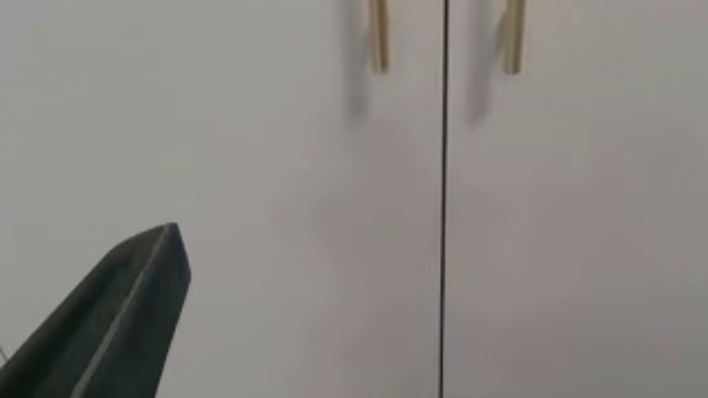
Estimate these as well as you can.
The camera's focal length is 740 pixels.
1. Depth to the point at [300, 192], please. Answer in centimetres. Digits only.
54.4
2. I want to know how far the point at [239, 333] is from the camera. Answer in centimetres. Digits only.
62.9
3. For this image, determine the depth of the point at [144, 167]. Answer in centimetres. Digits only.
54.7
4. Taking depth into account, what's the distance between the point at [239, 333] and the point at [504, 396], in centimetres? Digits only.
24.5
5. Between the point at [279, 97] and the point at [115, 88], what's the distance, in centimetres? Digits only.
11.1
